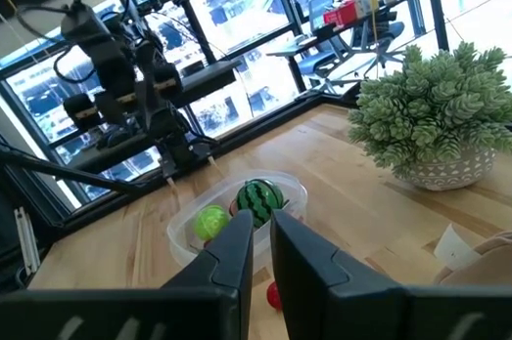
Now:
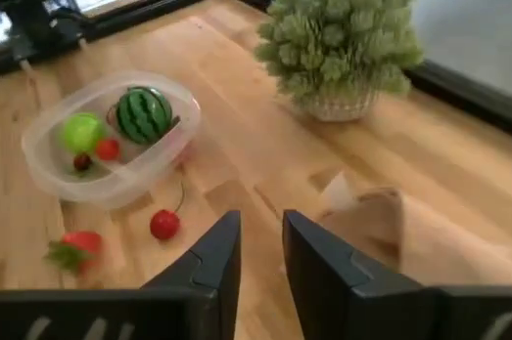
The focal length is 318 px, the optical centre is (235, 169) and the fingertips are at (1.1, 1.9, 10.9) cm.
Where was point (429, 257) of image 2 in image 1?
out of view
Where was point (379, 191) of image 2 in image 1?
[497, 238]
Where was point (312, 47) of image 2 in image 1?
[399, 120]
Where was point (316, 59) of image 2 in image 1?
[405, 129]
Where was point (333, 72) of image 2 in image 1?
[424, 138]
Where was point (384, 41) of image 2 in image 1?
[470, 101]
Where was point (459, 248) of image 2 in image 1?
out of view
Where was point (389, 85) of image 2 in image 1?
[492, 141]
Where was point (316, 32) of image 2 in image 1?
[401, 108]
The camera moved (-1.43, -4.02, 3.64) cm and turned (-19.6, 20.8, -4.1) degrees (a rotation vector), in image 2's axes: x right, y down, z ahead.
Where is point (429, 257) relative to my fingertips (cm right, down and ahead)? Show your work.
Same point in image 1: out of view, so can't triangulate
Estimated depth ≈ 18.3 cm
Right of the camera = (x - centre x) × depth / focal length = (429 - 235) × 18.3 / 318 = 11.2 cm
Down from the camera = (y - centre y) × depth / focal length = (257 - 169) × 18.3 / 318 = 5.1 cm
From the fingertips = (right, down, depth) - fingertips = (11.2, 5.1, 18.3) - (1.1, 1.9, 10.9) = (10.1, 3.2, 7.4) cm
If I closed now, would that point be between the fingertips? no
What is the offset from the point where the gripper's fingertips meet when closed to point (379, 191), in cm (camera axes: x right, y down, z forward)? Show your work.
Same point in image 1: (497, 238)
Lens distortion: small
Corrected for the turn = (497, 238) rotated by (19.6, -20.8, 4.1) degrees = (339, 136)
Parallax in y = 136 - 191 = -55 px
Pixels from centre = 136 - 169 = -33 px
Depth = (focal length × move down - pixels from centre × move ahead) / parallax = (318 × (-4.02) - (-33) × 3.64) / (-55) = (-1278.36 - (-120.12)) / (-55) = -1158.24 / (-55) = 21.1 cm
Right of the camera = (x - centre x) × depth / focal length = (379 - 235) × 21.1 / 318 = 9.6 cm
Down from the camera = (y - centre y) × depth / focal length = (191 - 169) × 21.1 / 318 = 1.5 cm
From the fingertips = (right, down, depth) - fingertips = (9.6, 1.5, 21.1) - (1.1, 1.9, 10.9) = (8.5, -0.4, 10.2) cm
If I closed now, would that point be between the fingertips? no
